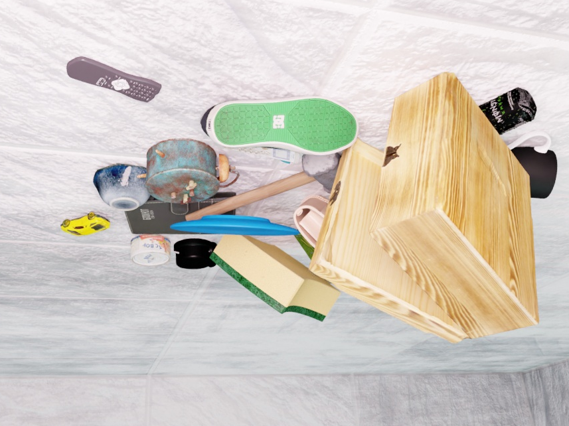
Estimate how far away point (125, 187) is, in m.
1.014
